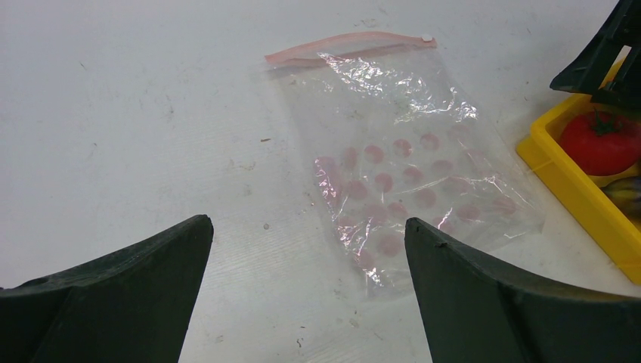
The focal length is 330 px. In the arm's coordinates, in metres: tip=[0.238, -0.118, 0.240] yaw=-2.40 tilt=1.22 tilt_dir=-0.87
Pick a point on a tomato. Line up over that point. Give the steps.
Tomato: pixel (599, 140)
Spot straight below the gripper: (291, 268)
Offset right in the picture ≈ 0.361 m
Offset up in the picture ≈ 0.150 m
Picture right, in the arm's axes = (cos(yaw), sin(yaw)) = (cos(-2.40), sin(-2.40)) = (-0.737, -0.675)
Picture up, in the arm's axes = (-sin(yaw), cos(yaw)) = (0.675, -0.737)
Move = offset right × picture right + offset up × picture up = 0.361 × (-0.737, -0.675) + 0.150 × (0.675, -0.737) = (-0.165, -0.354) m
Target = tip + move = (0.238, -0.118) + (-0.165, -0.354) = (0.073, -0.472) m
Length of the move = √((-0.165)² + (-0.354)²) = 0.391 m
Lined up already (within 0.02 m)? 0.391 ≥ 0.02, so no
